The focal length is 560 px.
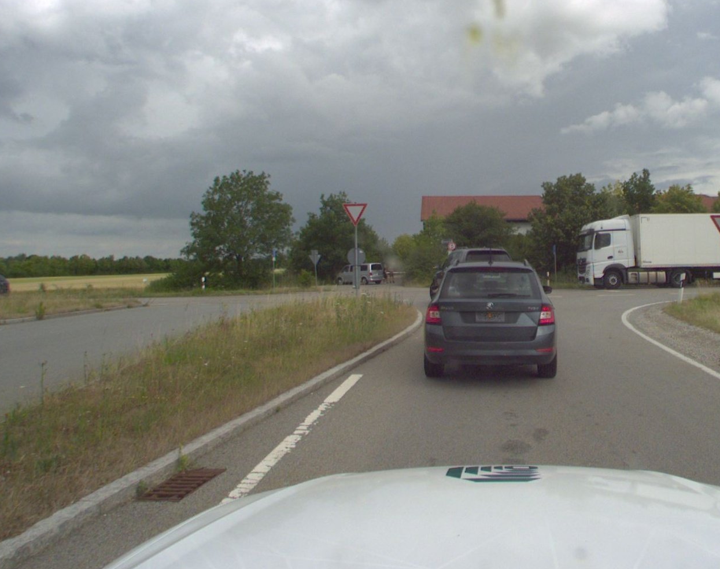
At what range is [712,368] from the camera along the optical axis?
22.6ft

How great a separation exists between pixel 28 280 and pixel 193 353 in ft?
14.8

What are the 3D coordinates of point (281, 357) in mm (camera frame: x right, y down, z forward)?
(-966, 949, 8064)

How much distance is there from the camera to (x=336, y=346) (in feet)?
28.6

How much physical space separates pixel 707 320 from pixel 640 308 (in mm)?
3628

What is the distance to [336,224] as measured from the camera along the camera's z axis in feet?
185

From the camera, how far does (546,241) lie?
129 feet

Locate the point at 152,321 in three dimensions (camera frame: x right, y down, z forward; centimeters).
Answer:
(-513, 90, 1620)

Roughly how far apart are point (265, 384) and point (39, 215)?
3.14 m

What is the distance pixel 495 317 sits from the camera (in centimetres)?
618

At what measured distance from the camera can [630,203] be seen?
148 ft

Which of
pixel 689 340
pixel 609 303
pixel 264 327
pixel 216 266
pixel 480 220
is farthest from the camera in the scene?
pixel 480 220

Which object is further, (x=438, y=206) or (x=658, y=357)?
(x=438, y=206)

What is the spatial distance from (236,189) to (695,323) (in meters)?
35.4

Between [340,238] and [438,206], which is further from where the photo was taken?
[438,206]

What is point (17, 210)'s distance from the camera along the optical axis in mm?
3905

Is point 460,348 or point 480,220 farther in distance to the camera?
point 480,220

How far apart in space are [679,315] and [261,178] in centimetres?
3443

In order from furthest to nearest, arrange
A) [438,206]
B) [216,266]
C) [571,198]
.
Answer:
[438,206]
[216,266]
[571,198]

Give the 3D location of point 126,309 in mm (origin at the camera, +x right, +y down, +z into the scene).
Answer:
(-7398, 741, 20816)

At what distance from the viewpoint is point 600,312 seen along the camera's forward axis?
14386 mm

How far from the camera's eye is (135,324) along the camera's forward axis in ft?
51.2

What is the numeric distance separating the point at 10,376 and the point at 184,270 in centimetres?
3413
